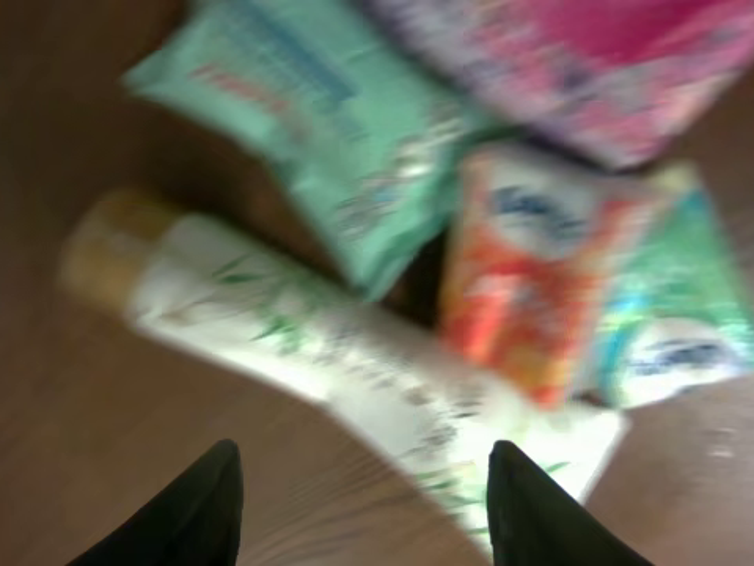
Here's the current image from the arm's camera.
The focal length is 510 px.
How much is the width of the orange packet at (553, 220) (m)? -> About 0.05 m.
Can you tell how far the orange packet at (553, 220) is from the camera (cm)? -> About 14 cm.
